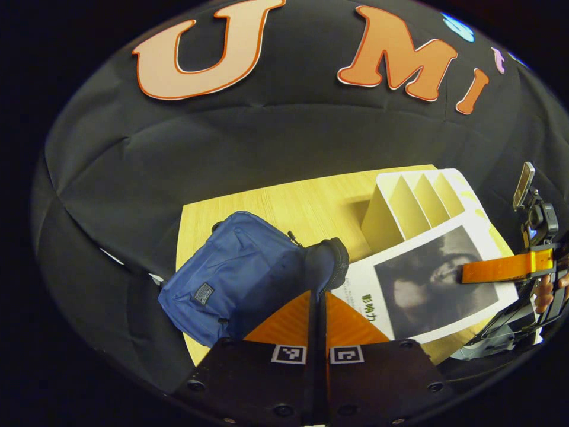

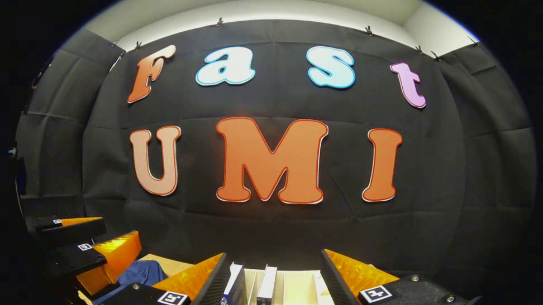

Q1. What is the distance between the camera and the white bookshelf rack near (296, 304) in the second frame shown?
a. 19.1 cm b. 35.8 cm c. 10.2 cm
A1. b

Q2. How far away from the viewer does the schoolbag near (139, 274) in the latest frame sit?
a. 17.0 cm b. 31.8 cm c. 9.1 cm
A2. b

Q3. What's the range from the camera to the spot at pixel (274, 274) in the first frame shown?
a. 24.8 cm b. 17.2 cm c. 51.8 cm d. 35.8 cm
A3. d

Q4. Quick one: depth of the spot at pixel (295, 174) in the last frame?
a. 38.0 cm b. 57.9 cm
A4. b

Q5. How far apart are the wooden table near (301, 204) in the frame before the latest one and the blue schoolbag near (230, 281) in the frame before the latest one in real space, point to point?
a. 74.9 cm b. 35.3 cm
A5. b

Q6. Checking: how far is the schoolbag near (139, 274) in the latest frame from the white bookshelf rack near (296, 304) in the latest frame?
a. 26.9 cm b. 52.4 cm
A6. b

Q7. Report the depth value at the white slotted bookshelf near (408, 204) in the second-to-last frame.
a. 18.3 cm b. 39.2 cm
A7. b

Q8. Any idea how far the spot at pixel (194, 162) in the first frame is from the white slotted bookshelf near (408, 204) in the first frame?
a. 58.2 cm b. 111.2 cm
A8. a

